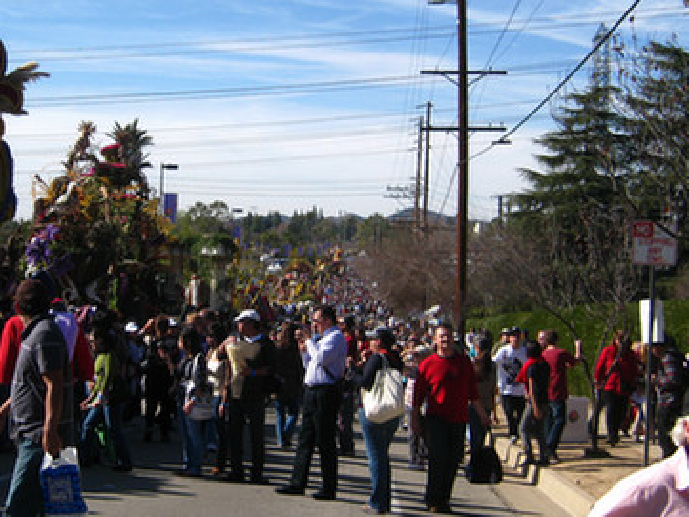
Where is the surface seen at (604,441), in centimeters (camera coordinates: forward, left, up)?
(2060, -442, -313)

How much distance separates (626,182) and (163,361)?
7497 mm

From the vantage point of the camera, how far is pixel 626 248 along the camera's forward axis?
828 inches

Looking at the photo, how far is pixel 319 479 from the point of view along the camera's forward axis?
48.7ft

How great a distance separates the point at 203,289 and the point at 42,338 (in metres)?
25.7

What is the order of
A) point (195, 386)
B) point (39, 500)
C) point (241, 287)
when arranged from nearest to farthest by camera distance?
point (39, 500) → point (195, 386) → point (241, 287)

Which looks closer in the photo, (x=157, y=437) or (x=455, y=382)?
(x=455, y=382)

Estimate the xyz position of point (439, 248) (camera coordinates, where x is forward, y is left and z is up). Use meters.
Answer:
(64.18, -5.09, 0.51)

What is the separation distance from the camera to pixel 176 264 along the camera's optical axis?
40.4 meters

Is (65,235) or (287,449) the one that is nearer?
(287,449)

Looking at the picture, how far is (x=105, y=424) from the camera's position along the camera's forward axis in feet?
45.1

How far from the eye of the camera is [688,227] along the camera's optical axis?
12.3m

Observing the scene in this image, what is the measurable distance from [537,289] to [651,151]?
690 inches

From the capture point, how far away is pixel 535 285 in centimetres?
3045

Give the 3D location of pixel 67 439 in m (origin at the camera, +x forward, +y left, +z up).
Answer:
(7.55, 1.77, -1.16)

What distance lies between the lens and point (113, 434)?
14299mm

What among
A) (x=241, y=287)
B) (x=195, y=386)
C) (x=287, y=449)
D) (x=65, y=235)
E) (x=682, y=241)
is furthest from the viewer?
(x=241, y=287)

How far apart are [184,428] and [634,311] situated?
42.3 ft

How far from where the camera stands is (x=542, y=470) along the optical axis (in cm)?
1582

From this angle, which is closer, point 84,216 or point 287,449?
point 287,449

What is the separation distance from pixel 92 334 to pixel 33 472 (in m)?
6.90

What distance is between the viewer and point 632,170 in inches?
704

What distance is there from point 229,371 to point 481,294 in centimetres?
3952
